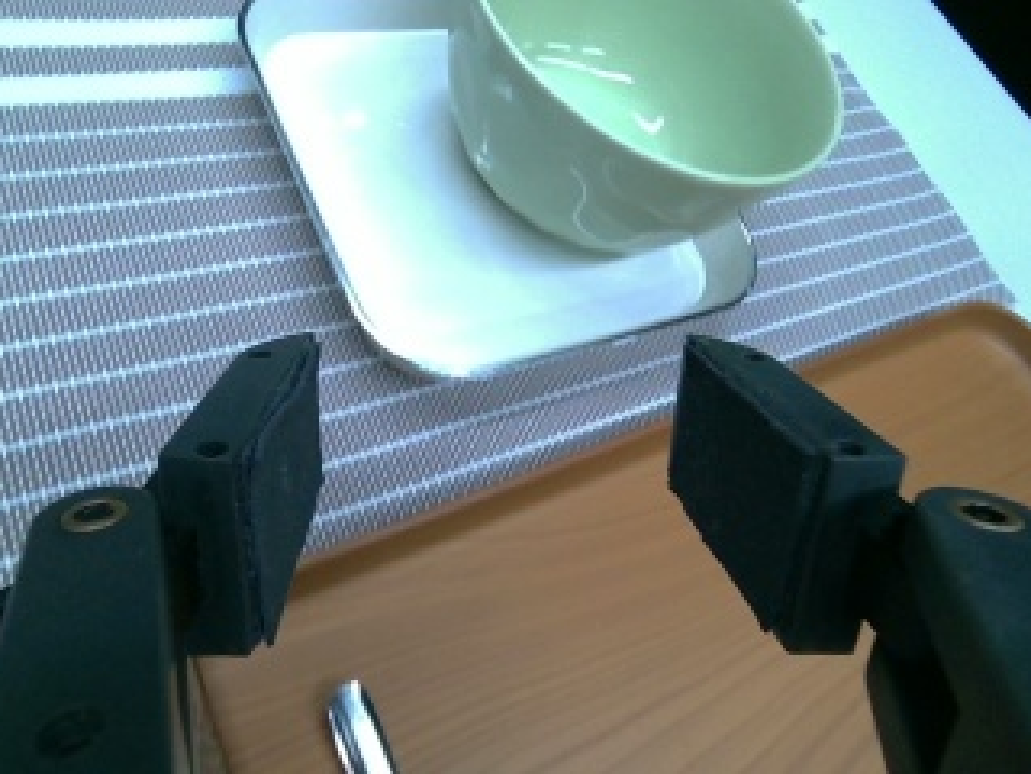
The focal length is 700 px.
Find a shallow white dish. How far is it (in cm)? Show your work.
Location: (481, 298)
Opposite edges: (248, 52), (628, 336)
Size in pixels = sqrt((628 - 248)^2 + (336 - 52)^2) = 474 px
True size ≈ 15.2 cm
Distance from the camera = focal length * true size / size in pixels = 700 * 15.2 / 474 = 22.4 cm
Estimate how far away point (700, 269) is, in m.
0.256
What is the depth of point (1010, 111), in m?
0.406
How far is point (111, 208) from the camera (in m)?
0.190
